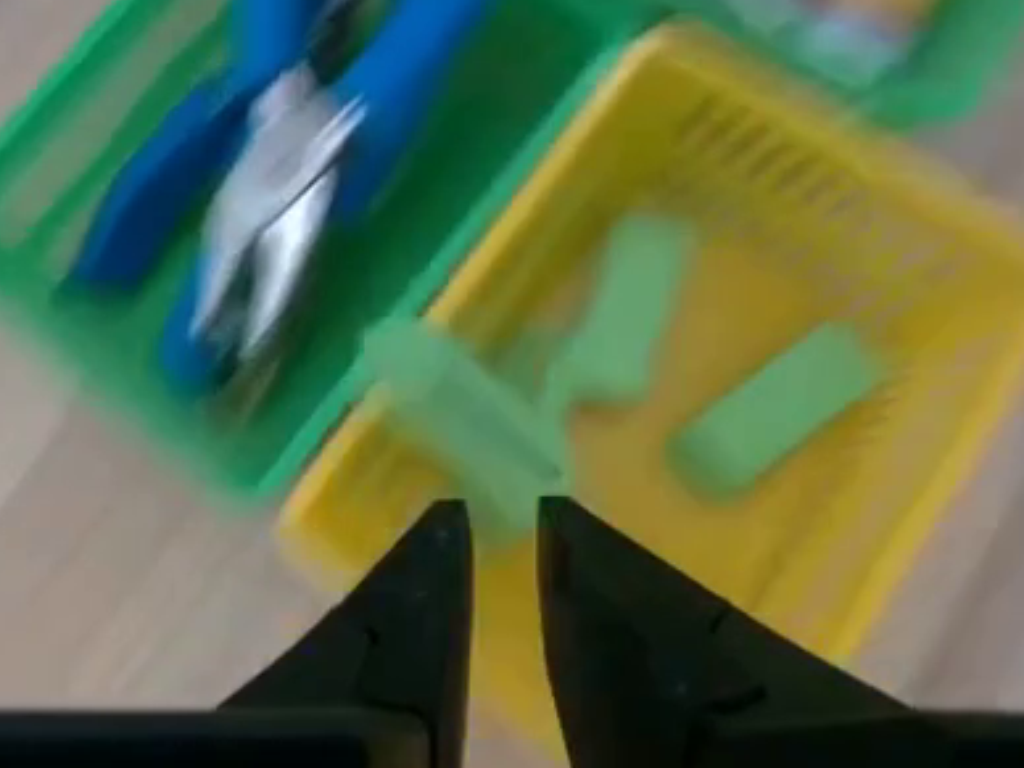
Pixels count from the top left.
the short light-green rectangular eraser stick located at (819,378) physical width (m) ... 0.02
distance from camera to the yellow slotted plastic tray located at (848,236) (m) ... 0.22
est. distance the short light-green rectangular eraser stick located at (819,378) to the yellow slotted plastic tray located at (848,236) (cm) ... 4
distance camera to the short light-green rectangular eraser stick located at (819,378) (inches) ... 9
